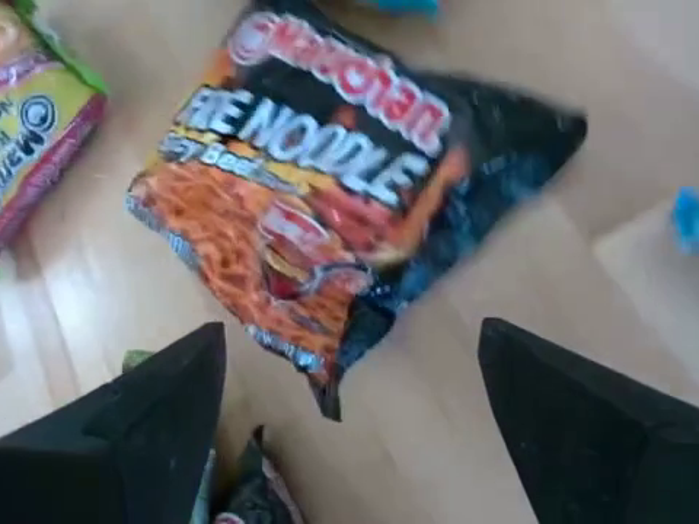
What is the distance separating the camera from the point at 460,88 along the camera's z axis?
15.0 centimetres

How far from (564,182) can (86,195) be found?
9.08 inches

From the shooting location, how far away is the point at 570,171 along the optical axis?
0.155 metres

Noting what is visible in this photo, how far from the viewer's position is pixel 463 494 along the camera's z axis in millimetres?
159

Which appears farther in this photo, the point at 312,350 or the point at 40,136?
the point at 40,136

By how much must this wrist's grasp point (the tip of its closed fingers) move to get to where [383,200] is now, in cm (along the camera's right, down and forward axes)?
(0.9, -3.7, 3.5)

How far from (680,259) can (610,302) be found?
21 millimetres

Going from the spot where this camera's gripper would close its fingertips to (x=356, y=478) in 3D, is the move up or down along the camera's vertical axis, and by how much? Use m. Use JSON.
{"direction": "down", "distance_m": 0.061}

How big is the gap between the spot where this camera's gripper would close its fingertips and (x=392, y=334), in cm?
6.6

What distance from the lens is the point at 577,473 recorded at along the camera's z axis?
2.98 inches

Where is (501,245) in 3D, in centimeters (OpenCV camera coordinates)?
(5.0, -0.5, 16.1)

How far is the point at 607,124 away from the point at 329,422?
0.138 metres

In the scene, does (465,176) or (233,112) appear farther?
(233,112)

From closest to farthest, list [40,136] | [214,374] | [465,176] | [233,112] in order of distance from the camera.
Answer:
1. [214,374]
2. [465,176]
3. [233,112]
4. [40,136]

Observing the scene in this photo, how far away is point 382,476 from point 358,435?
0.62 inches

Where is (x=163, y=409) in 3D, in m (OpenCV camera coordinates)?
(-0.027, 0.021, 0.066)

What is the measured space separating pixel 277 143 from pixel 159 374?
103mm

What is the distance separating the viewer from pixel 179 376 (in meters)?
0.073

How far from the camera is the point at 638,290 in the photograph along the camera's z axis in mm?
145

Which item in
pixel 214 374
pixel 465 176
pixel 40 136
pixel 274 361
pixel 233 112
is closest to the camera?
pixel 214 374

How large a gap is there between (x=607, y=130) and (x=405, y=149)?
62 millimetres

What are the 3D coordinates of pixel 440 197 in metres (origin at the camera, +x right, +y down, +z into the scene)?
(0.026, -0.019, 0.143)

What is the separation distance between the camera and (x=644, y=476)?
6.3 centimetres

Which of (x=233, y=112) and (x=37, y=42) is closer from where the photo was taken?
(x=233, y=112)

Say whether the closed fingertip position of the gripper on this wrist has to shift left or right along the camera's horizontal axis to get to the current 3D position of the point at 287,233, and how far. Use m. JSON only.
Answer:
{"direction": "left", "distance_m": 0.021}

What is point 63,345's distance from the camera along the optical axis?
24.6cm

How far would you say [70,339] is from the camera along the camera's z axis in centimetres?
24.4
